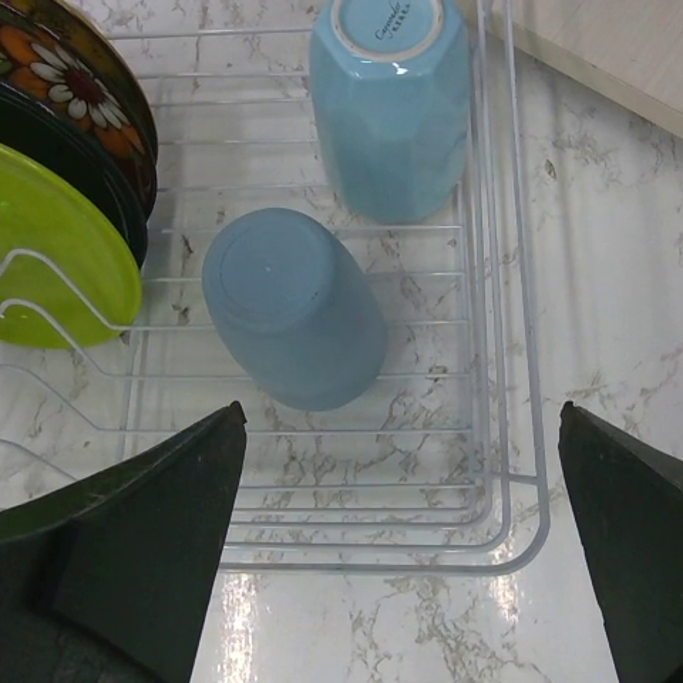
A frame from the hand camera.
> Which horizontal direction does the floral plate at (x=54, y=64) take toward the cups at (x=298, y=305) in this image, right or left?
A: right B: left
A
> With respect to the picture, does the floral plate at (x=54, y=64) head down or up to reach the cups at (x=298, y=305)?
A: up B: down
B
